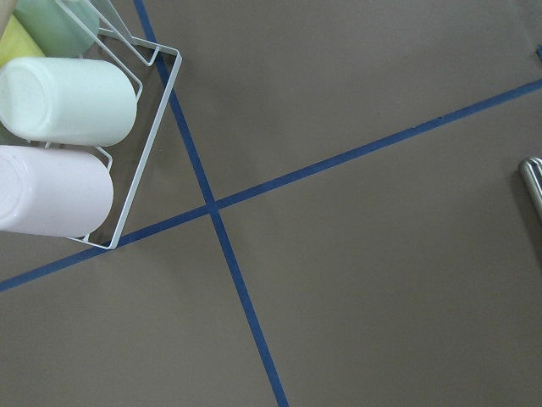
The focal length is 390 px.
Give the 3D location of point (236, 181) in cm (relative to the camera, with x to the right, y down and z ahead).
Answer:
(-3.7, -2.6, 42.3)

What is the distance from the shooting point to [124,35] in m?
0.432

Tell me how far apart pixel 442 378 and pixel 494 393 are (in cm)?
5.3

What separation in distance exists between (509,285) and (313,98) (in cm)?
28.2

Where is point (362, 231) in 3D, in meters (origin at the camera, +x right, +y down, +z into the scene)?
(0.096, 0.026, 0.413)

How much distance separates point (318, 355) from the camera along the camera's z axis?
398mm

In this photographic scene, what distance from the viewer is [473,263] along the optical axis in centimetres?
40.6

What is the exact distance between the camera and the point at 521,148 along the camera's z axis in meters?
0.420

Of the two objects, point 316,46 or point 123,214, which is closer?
point 123,214

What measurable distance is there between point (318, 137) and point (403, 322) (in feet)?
0.693

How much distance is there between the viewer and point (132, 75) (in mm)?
406

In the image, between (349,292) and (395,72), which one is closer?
(349,292)

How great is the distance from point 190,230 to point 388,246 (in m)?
0.209

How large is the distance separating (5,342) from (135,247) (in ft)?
0.542

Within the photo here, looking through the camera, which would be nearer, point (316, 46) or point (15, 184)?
point (15, 184)

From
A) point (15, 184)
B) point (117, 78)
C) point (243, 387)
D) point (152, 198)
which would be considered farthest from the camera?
point (152, 198)

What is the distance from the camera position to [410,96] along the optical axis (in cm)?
43.1

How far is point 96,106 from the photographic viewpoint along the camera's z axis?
0.302 metres

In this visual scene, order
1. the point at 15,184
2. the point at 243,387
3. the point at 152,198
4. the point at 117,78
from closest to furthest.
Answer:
the point at 15,184 < the point at 117,78 < the point at 243,387 < the point at 152,198

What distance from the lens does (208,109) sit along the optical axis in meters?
0.434

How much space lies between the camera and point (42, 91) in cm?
26.9

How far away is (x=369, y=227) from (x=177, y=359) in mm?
239

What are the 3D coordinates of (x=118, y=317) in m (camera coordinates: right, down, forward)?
(-0.158, 0.115, 0.407)
